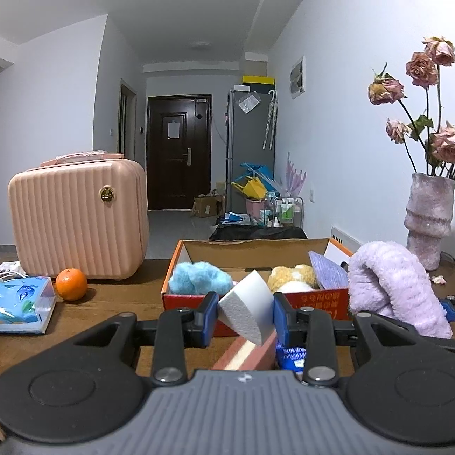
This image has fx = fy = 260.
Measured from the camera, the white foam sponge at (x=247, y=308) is 12.8 cm away.
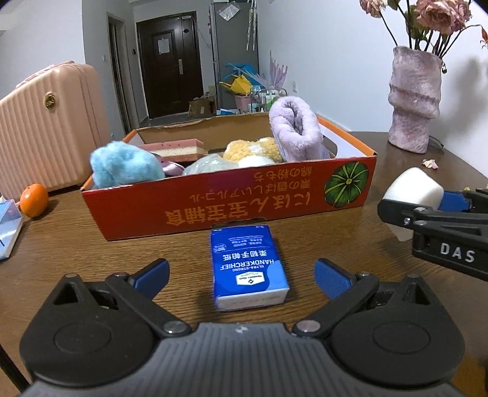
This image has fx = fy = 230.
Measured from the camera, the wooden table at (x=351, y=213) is 25.2 cm away.
